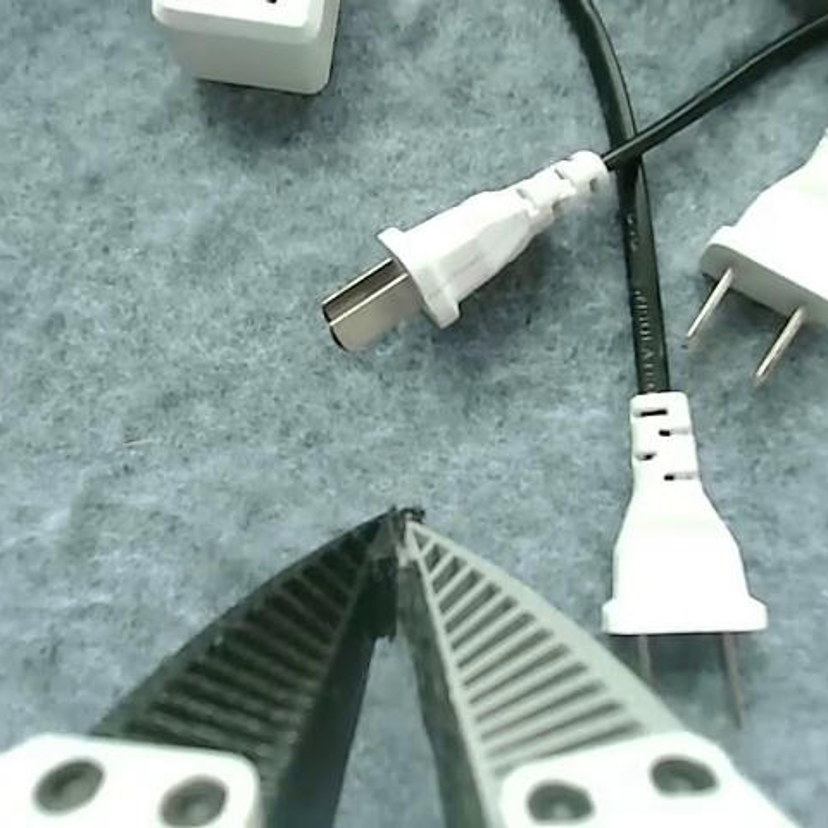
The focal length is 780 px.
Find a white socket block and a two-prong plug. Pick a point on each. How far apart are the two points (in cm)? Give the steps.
White socket block: at (275, 43), depth ≈ 13.7 cm
Two-prong plug: at (680, 582), depth ≈ 12.0 cm
Offset across the image ≈ 11.2 cm
Depth offset = 13.7 - 12.0 = 1.7 cm
Straight-line distance = sqrt(offset across the image^2 + depth offset^2) = sqrt(11.2^2 + 1.7^2) = 11.3 cm
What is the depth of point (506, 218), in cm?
12.6
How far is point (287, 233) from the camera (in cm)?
14.9
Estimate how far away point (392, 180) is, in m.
0.147
